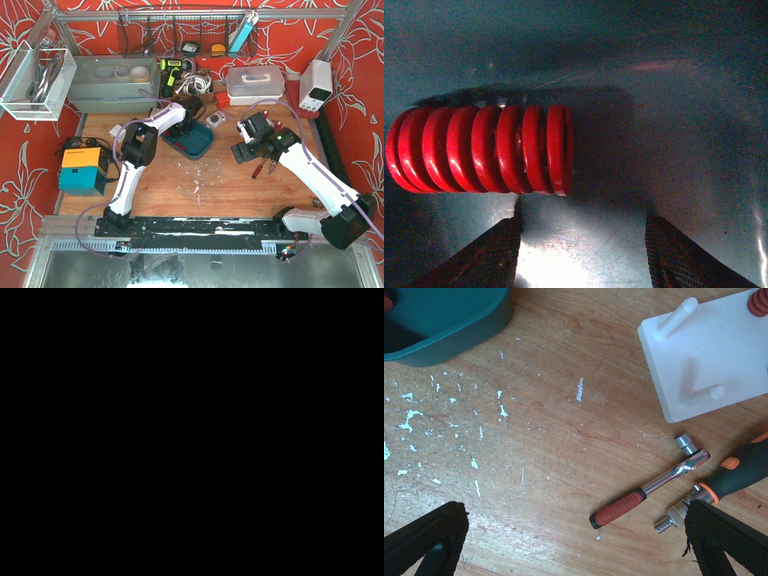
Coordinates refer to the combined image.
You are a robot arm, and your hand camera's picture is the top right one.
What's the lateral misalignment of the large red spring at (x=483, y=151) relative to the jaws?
I'd say 1.2 inches left.
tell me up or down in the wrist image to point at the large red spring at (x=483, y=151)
Needs to go up.
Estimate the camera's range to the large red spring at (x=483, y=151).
Around 2.8 inches.
